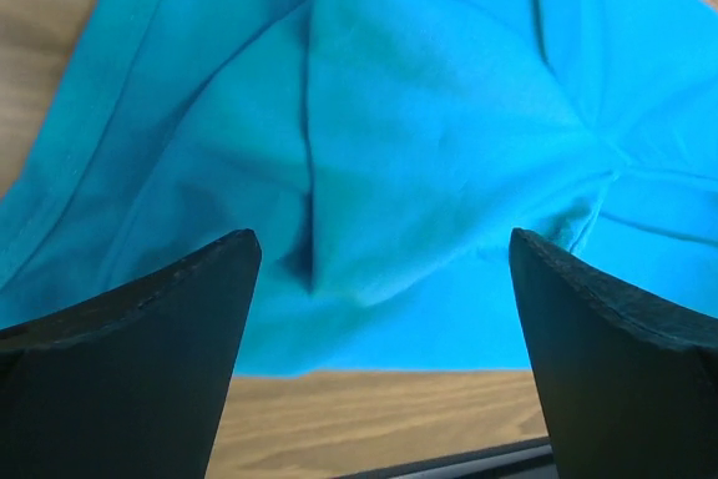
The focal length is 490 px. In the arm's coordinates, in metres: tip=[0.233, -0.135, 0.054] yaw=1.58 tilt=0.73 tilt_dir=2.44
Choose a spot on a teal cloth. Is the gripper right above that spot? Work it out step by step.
Teal cloth: at (380, 74)
Going straight down, the gripper lands at: (335, 199)
Gap right in the picture ≈ 0.017 m
Gap up in the picture ≈ 0.045 m
Picture right, in the arm's axes = (cos(yaw), sin(yaw)) = (cos(1.58), sin(1.58)) = (-0.009, 1.000)
Picture up, in the arm's axes = (-sin(yaw), cos(yaw)) = (-1.000, -0.009)
Move = gap right × picture right + gap up × picture up = 0.017 × (-0.009, 1.000) + 0.045 × (-1.000, -0.009) = (-0.045, 0.017) m
New position = tip + move = (0.233, -0.135) + (-0.045, 0.017) = (0.188, -0.118) m
Length of the move = √((-0.045)² + 0.017²) = 0.048 m
Lined up (within 0.02 m)? 0.048 ≥ 0.02, so no
